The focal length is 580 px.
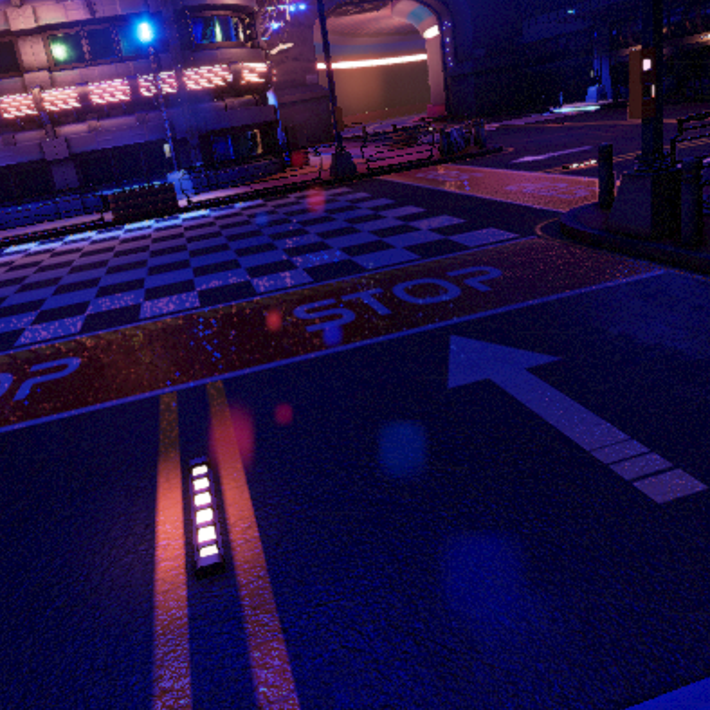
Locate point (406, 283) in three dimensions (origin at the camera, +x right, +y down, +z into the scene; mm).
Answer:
(703, -1062, 8309)

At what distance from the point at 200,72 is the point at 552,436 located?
20.6 m

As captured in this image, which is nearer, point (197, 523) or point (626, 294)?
point (197, 523)

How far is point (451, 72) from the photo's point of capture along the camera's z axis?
157ft

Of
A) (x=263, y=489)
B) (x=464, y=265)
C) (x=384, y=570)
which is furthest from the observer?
(x=464, y=265)

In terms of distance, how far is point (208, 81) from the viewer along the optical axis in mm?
20381

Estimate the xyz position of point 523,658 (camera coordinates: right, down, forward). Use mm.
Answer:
(743, 1351, 2985)

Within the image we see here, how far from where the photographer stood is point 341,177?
19873 mm

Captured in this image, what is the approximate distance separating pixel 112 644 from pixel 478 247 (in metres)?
7.89

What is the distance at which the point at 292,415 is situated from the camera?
524 cm

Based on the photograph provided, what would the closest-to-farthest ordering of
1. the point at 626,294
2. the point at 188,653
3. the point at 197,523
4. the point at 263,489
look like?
the point at 188,653
the point at 197,523
the point at 263,489
the point at 626,294

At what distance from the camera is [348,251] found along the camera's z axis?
34.5 feet

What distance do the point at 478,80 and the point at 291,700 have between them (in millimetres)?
50444

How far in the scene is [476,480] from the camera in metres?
4.18

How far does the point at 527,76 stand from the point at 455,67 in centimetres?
602

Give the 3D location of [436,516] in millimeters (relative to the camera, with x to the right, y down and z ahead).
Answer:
(487, 974, 3894)

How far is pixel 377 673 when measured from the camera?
2.97 metres

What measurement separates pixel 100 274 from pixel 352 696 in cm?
1069

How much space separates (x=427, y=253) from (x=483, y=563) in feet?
22.4

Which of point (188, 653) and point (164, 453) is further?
point (164, 453)

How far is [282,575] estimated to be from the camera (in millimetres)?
3562

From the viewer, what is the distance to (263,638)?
3.19m

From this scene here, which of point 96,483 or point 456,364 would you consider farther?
point 456,364
